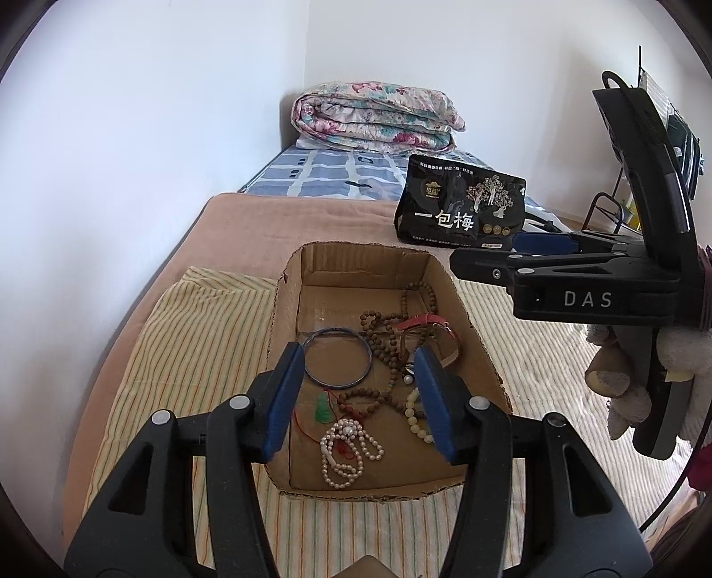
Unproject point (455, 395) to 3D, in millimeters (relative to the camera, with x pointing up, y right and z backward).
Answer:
(-38, 32, -80)

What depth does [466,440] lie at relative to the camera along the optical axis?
63 mm

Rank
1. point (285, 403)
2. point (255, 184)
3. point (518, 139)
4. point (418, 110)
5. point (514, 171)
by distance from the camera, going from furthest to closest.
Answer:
point (514, 171)
point (518, 139)
point (418, 110)
point (255, 184)
point (285, 403)

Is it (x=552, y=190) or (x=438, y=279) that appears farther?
(x=552, y=190)

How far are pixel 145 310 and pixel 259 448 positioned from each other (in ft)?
1.09

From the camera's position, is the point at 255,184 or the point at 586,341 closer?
the point at 586,341

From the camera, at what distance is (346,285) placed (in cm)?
34.7

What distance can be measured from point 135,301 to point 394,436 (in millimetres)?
380

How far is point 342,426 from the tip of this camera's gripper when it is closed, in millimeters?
110

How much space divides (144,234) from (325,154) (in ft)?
2.69

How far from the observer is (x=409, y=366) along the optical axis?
0.26 meters

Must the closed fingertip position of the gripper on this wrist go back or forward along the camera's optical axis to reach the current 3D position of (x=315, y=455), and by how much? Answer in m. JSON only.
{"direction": "forward", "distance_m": 0.054}

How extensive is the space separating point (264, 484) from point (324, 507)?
0.166 feet

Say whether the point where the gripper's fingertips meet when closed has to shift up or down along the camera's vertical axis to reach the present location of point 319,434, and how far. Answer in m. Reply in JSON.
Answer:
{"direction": "down", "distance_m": 0.092}

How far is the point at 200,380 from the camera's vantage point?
8.81 inches

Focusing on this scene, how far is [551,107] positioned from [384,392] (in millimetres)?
2106

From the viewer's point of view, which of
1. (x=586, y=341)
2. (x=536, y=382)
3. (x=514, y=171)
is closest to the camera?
(x=536, y=382)

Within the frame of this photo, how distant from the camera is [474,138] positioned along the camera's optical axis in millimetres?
1470

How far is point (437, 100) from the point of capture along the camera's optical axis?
0.93 meters

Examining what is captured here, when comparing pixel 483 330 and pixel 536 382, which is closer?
pixel 536 382

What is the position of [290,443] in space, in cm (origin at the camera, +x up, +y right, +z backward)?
(-13.2, -5.4, -19.0)

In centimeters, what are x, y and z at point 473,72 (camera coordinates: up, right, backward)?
(125.7, 69.9, -118.8)

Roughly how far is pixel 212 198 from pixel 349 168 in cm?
47.5

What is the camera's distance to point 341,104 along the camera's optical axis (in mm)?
948

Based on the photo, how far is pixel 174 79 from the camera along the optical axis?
28.1 centimetres

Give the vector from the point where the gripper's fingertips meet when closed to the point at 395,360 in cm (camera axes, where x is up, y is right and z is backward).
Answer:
(-4.5, 3.9, -13.5)

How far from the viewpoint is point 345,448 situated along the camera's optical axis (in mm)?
191
